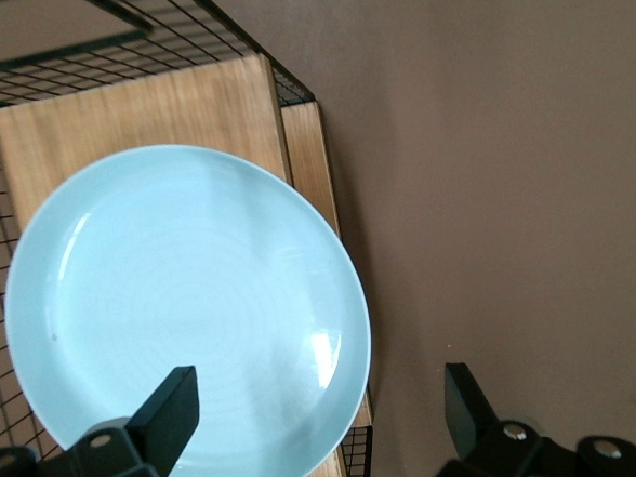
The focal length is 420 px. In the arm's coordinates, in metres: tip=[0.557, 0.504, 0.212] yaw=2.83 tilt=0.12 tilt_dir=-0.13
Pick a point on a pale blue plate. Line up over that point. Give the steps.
Pale blue plate: pixel (171, 255)
Spot straight below the gripper: (334, 335)
Gap right in the picture ≈ -0.078 m
Gap up in the picture ≈ 0.038 m
Picture right, in the arm's axes = (cos(yaw), sin(yaw)) = (cos(2.83), sin(2.83)) = (-0.952, 0.307)
Picture up, in the arm's axes = (-sin(yaw), cos(yaw)) = (-0.307, -0.952)
Move = gap right · picture right + gap up · picture up = -0.078 · (-0.952, 0.307) + 0.038 · (-0.307, -0.952) = (0.063, -0.060) m
New position = tip + move = (0.557, 0.504) + (0.063, -0.060) = (0.620, 0.444) m
Length of the move = √(0.063² + (-0.060)²) = 0.087 m
Lined up to begin with (within 0.02 m)? 0.087 ≥ 0.02, so no
